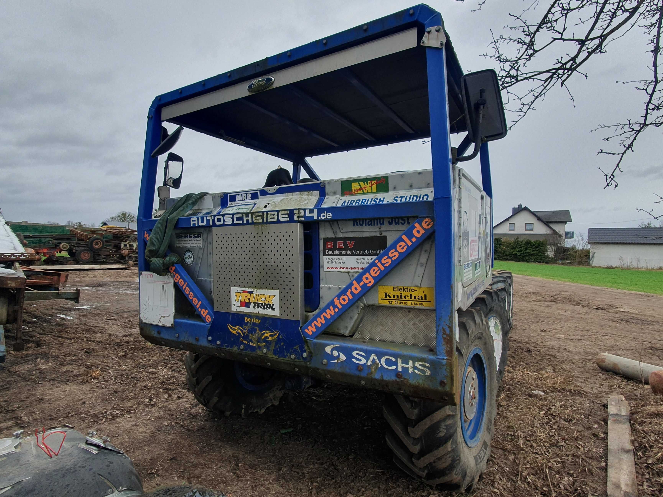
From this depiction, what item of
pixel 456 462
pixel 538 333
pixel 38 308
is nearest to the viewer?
pixel 456 462

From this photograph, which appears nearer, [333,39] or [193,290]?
[333,39]

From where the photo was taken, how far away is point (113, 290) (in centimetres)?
1273

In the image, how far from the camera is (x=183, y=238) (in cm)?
318

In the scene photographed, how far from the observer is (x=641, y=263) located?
44.1m

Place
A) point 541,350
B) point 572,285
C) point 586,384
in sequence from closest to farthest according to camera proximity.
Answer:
point 586,384, point 541,350, point 572,285

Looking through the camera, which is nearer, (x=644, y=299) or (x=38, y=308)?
(x=38, y=308)

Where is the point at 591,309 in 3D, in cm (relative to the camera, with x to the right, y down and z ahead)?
(735, 173, 1134)

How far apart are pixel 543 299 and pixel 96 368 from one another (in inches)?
510

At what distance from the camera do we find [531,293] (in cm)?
1521

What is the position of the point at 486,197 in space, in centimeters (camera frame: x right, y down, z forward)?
(154, -51, 401)

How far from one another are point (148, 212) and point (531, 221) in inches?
2480

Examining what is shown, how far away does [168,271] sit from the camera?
122 inches

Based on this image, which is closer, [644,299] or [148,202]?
[148,202]

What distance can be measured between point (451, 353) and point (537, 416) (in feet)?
7.51

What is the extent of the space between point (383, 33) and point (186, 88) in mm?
1631

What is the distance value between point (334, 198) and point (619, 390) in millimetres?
4024

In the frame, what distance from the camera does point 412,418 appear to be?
94.5 inches

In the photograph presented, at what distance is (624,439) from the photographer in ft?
10.2

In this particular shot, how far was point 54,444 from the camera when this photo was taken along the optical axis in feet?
5.38

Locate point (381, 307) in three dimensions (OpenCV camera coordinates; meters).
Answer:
(0.30, 0.35, 2.38)

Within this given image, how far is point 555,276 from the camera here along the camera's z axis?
26.6 meters

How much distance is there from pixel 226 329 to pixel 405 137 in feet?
9.98
